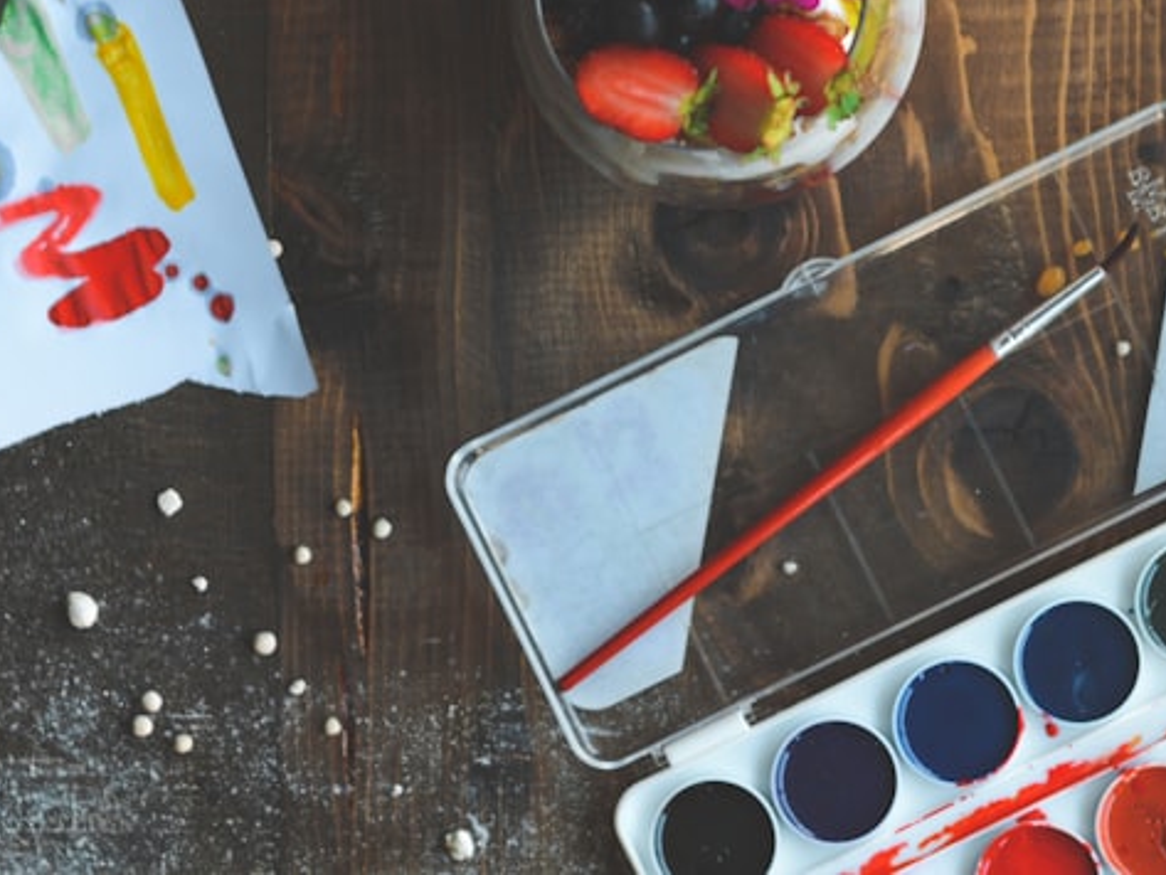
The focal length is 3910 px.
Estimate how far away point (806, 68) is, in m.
0.735
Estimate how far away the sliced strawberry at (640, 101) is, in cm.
73.3
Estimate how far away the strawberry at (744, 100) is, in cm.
73.0
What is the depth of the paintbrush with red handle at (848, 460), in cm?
80.7
